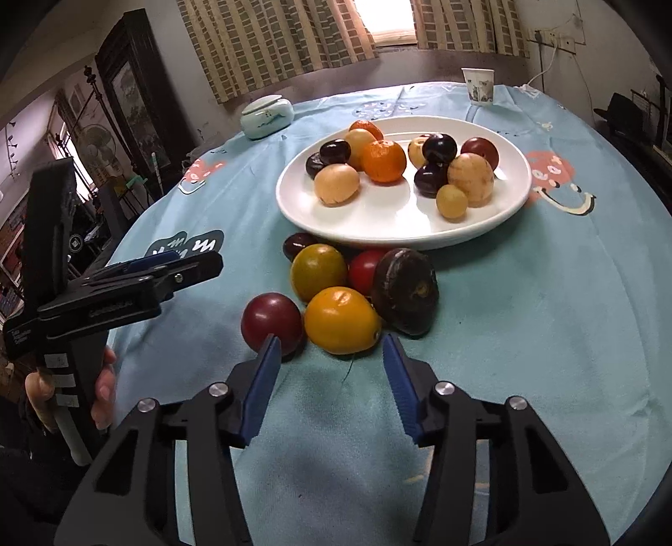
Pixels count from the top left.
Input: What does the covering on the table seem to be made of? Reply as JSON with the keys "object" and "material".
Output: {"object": "table covering", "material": "fabric"}
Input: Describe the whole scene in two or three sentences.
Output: A table with a light blue cloth holds a white plate of round, fruit-like items, with more of them lying on the cloth in front of it. Two black gripper fingers reach in from the bottom, and a hand holds another black gripper device on the left. Patterned curtains and a window can be seen in the background.
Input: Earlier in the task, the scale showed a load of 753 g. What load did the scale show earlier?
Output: The scale showed a load of 753 g.
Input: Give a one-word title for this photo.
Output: Fruit
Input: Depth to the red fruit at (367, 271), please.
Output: 15.3 centimeters
